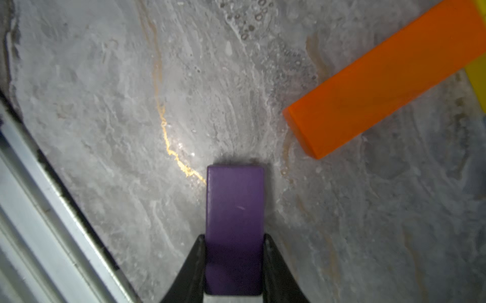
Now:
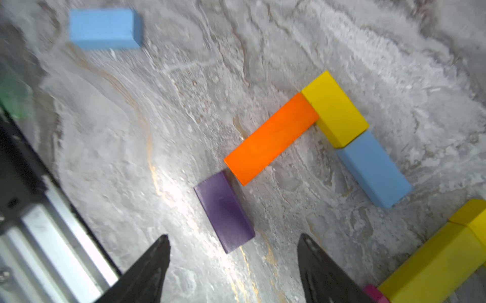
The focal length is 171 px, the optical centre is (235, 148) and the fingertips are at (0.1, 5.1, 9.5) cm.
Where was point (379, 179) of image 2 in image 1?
out of view
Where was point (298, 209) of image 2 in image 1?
[392, 208]
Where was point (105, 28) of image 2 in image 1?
out of view
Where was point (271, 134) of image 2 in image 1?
[385, 74]
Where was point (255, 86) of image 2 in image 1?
out of view
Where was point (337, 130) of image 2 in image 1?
out of view
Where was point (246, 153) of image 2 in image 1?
[331, 102]
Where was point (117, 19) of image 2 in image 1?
out of view
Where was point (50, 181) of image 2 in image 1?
[6, 110]
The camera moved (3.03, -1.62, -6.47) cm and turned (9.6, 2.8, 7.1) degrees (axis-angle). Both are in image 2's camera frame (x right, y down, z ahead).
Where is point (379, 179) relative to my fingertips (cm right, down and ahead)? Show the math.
Match in image 1: out of view, so can't triangulate
Depth by eye: about 14.7 cm
Right of the camera = (x - centre x) * depth / focal length = (379 - 235) * 14.7 / 171 = 12.4 cm
Down from the camera = (y - centre y) * depth / focal length = (179 - 148) * 14.7 / 171 = 2.7 cm
From the fingertips = (right, down, depth) - fingertips = (12.4, 2.7, 14.7) - (0.1, 5.1, 9.5) = (12.3, -2.4, 5.2) cm
Between the fingers? no
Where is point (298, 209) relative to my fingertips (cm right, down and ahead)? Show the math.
Match in image 1: (392, 208)
Lens distortion: small
Corrected for the turn = (392, 208) rotated by (-9.6, -2.8, -7.1) degrees = (395, 218)
Disparity in x = 395 - 298 = 97 px
Pixels from centre = 395 - 235 = 160 px
Depth = (focal length * move right - pixels from centre * move ahead) / disparity = (171 * 3.03 - 160 * (-6.47)) / 97 = (518.13 - (-1035.2)) / 97 = 1553.33 / 97 = 16.0 cm
Right of the camera: about 6.0 cm
Down from the camera: about 5.4 cm
From the fingertips = (right, down, depth) - fingertips = (6.0, 5.4, 16.0) - (0.1, 5.1, 9.5) = (5.9, 0.3, 6.5) cm
Between the fingers? no
